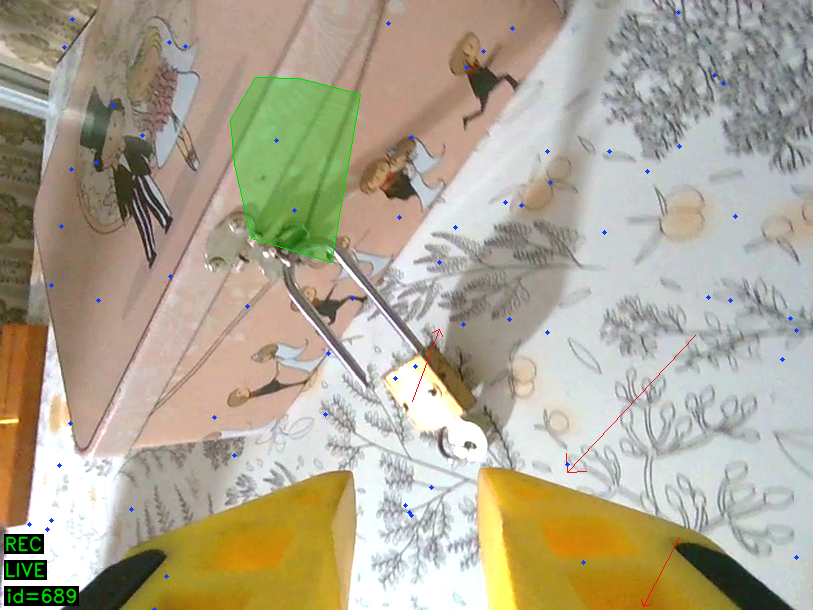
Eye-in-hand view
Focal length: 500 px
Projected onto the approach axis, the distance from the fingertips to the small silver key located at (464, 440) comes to 7cm.
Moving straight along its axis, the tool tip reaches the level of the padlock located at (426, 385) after 7cm.
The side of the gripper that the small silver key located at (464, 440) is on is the right.
